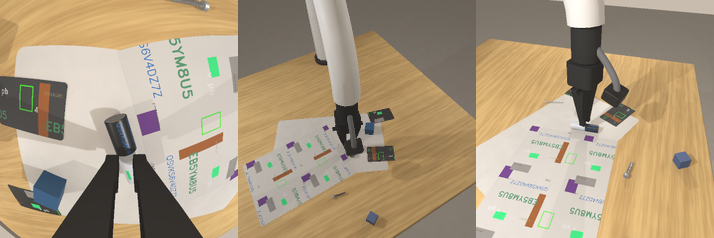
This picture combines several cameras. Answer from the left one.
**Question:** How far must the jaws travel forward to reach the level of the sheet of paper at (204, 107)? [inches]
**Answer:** 1.0 in

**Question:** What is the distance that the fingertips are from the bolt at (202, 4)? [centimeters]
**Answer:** 15.8 cm

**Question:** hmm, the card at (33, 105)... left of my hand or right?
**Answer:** Left

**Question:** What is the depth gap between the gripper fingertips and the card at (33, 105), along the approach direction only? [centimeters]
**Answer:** 1.6 cm

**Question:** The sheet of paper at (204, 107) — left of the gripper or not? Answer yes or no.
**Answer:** No

